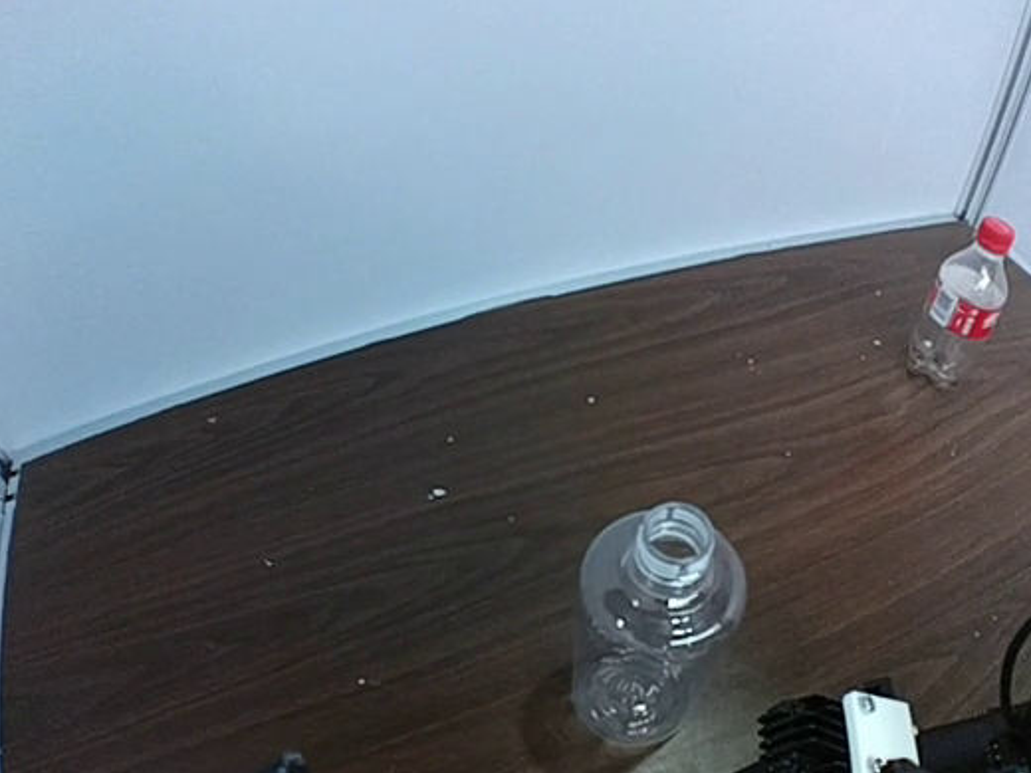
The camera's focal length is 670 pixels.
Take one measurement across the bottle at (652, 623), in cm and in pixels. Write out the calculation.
Physical span ≈ 6.1 cm
Edges: (577, 617), (733, 631)
Apparent span = sqrt((733 - 577)^2 + (631 - 617)^2) = 157 px
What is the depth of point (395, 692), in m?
0.36
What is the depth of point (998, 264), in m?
0.45
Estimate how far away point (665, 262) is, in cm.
63.5
